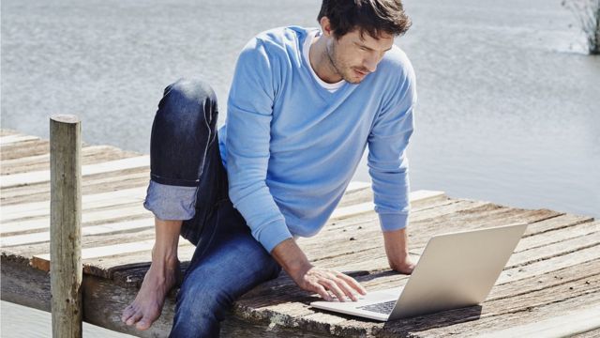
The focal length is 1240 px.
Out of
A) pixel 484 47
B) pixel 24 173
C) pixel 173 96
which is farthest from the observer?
pixel 484 47

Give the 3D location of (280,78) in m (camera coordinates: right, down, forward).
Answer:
(-0.05, -0.24, 3.26)

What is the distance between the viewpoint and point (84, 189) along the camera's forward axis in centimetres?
480

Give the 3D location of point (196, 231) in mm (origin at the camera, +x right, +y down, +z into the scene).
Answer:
(-282, 170, 3369)

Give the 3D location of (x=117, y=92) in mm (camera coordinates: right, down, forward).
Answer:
(-1389, -582, 9414)

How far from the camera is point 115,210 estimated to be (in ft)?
14.5

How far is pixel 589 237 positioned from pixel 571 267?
0.44 meters

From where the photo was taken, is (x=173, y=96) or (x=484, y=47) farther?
(x=484, y=47)

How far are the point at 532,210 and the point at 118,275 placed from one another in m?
1.74

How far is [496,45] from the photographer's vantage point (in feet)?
40.4

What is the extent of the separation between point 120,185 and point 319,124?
5.68 feet

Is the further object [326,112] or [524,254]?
[524,254]

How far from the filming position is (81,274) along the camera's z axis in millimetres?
3600

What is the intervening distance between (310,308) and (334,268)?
0.52m

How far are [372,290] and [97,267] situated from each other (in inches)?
31.9

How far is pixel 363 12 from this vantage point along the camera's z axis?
309cm

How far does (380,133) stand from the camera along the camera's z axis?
3.45m

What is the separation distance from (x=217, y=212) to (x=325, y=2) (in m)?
0.63

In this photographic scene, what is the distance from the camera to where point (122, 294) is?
3.56 m

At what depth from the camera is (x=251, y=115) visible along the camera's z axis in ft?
10.5

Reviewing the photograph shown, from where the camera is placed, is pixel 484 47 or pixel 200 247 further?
pixel 484 47

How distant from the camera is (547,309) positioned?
3.27 m

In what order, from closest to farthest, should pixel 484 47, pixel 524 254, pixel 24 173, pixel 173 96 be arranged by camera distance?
pixel 173 96, pixel 524 254, pixel 24 173, pixel 484 47
